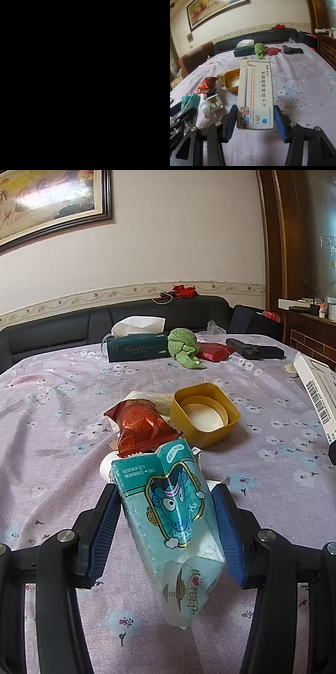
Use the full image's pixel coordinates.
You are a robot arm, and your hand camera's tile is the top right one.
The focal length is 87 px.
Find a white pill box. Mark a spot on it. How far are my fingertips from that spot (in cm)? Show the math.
Where the fingertips would meet: at (255, 108), depth ≈ 12.9 cm
White pill box: at (255, 94), depth ≈ 12.2 cm
Ahead = object depth − fingertip depth = 12.2 − 12.9 = -0.7 cm
Right of the fingertips ≈ 0.0 cm
Down from the fingertips ≈ -2.3 cm
Distance = √(ahead² + right² + down²) = √((-0.7)² + 0.0² + (-2.3)²) = 2.4 cm
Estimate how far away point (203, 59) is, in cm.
160.9
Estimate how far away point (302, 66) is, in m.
0.306
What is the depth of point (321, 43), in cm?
81.3
